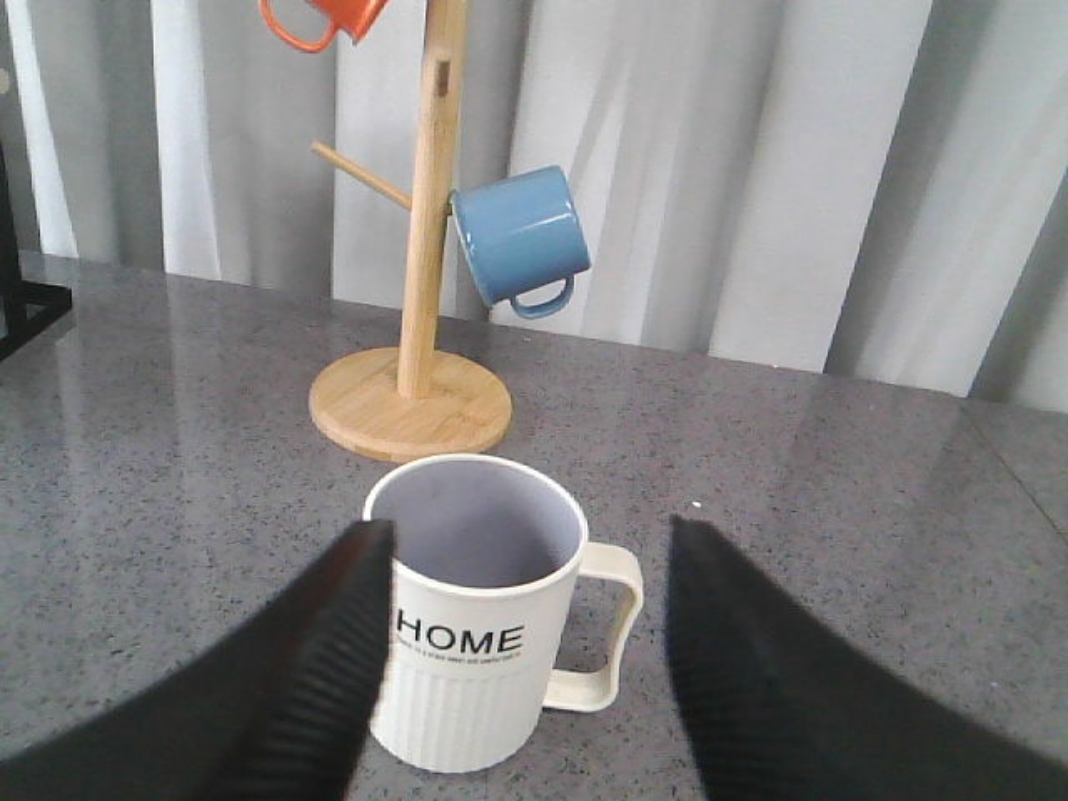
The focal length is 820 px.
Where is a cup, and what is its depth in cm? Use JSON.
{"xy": [494, 546], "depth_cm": 35.5}
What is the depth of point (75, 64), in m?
0.61
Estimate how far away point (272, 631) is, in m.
0.08
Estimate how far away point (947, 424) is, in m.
0.63
